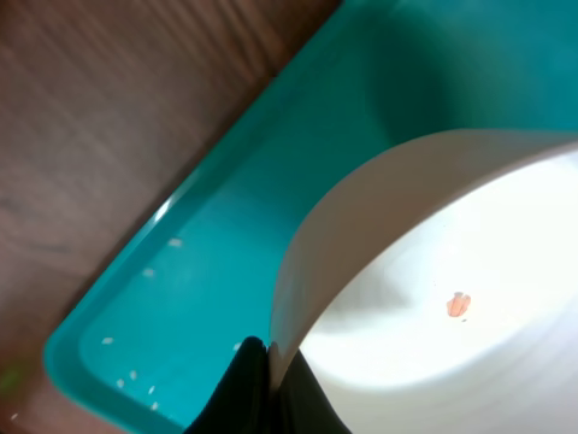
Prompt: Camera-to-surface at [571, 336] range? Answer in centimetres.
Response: 11.9

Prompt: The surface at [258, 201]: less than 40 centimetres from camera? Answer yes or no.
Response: Yes

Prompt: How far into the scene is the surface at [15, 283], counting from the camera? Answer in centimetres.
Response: 22.9

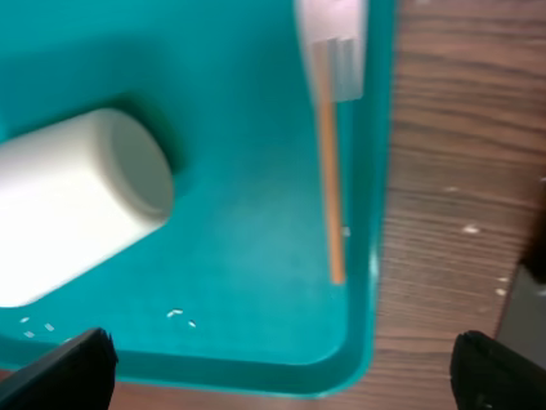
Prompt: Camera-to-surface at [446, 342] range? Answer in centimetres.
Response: 24.8

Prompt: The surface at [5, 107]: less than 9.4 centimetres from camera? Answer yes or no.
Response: No

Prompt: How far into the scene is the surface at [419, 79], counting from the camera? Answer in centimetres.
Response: 17.8

